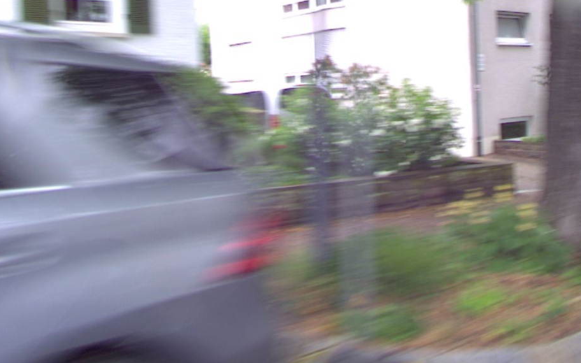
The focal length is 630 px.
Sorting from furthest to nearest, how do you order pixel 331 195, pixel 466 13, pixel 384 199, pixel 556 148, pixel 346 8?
pixel 346 8, pixel 466 13, pixel 384 199, pixel 331 195, pixel 556 148

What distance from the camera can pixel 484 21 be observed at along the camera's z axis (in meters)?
15.1

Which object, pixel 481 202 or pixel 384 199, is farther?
pixel 481 202

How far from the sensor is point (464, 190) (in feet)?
31.3

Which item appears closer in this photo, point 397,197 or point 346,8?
point 397,197

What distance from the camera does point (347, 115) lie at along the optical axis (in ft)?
34.0

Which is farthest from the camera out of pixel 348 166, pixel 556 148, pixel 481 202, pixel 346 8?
pixel 346 8

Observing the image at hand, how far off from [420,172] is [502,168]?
199cm

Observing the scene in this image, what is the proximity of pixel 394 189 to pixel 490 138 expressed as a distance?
26.0ft

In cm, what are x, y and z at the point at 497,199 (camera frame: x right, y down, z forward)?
(316, 27, 953)

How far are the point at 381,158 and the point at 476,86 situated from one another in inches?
286

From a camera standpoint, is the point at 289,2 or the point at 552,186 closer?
the point at 552,186

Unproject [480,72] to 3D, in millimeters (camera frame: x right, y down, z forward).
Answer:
(4629, -2532, 14917)

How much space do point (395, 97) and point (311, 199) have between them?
15.8 feet

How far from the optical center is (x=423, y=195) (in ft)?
29.6

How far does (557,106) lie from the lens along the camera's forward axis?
5.37m

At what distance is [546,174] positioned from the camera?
220 inches

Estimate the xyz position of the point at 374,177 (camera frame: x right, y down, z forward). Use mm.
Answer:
(1130, -57, 8436)

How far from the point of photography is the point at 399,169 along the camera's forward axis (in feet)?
29.0

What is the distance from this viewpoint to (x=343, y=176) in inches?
343

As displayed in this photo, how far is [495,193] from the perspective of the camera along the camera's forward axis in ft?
32.8

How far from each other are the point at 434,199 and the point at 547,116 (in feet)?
12.3

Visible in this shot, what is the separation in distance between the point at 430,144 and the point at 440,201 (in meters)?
0.99
